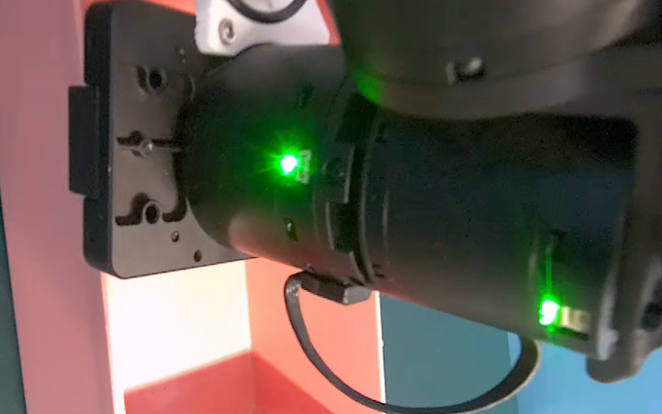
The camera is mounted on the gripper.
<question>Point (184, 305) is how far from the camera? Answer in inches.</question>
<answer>~10.6 in</answer>
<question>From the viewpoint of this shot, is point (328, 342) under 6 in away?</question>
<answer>nope</answer>
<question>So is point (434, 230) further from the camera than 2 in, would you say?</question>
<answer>yep</answer>
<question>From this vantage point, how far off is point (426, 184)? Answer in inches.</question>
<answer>~4.5 in</answer>
